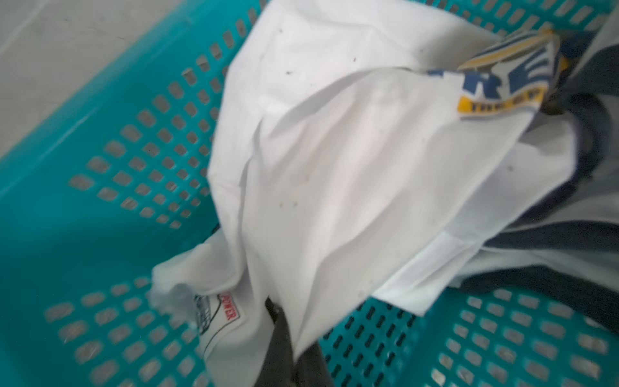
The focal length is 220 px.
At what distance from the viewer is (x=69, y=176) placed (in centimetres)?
10.1

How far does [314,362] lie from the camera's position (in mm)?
63

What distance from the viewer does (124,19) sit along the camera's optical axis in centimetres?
17.1

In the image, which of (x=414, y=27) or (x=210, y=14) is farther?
(x=414, y=27)

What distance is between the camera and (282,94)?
0.138 meters

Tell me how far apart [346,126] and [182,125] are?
0.331ft

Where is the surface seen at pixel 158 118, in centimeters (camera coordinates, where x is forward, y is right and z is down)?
(12.3, -7.9, -4.0)

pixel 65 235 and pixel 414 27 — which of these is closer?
pixel 65 235

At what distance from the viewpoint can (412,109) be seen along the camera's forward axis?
0.107m

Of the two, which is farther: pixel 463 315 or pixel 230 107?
pixel 463 315

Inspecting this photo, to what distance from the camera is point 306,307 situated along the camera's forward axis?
3.34 inches

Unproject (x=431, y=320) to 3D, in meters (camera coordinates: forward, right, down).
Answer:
(0.165, 0.102, 0.091)

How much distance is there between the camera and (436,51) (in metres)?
0.160

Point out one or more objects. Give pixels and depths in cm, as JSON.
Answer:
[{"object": "teal basket", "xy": [100, 134], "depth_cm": 10.4}]

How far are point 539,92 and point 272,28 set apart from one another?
0.453 ft

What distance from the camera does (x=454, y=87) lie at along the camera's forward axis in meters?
0.109

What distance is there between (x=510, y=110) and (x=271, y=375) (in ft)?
0.447

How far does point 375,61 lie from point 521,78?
7.8 centimetres
